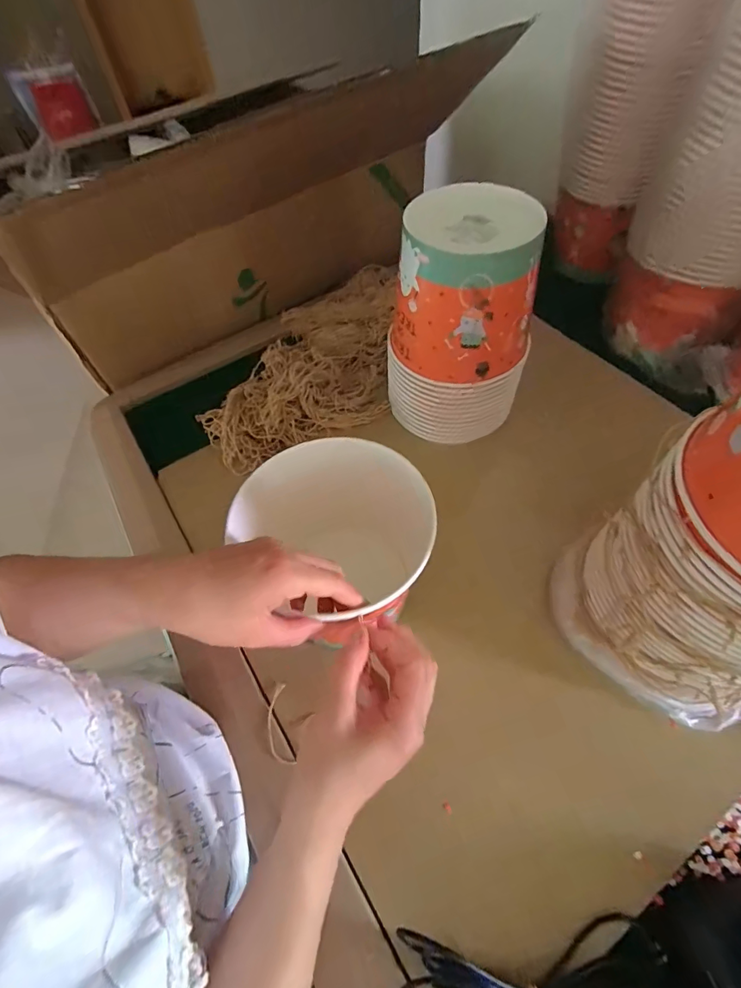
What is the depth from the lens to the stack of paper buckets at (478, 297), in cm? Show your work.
Edges: (479, 182), (444, 445)
Real span across the view ≈ 29.5 cm
Span in pixels = √((479 − 444)² + (445 − 182)²) = 265 px
Focal length ≈ 430 px
Distance from the camera = focal length × real span ÷ span in pixels = 430 × 29.5 ÷ 265 = 47.9 cm
